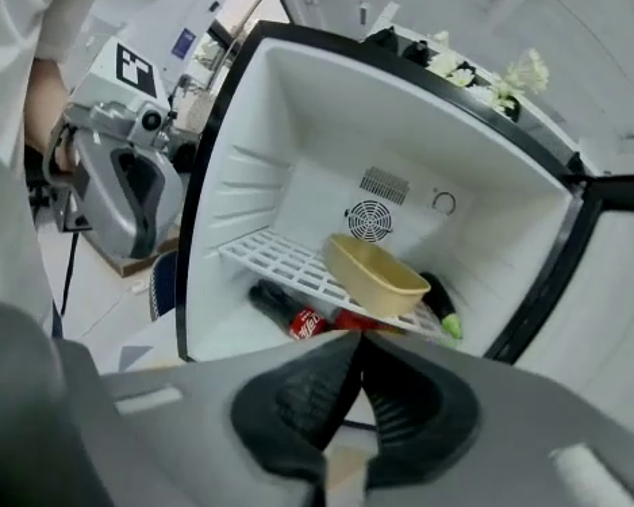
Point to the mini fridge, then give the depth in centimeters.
323,114, 28.5 centimetres
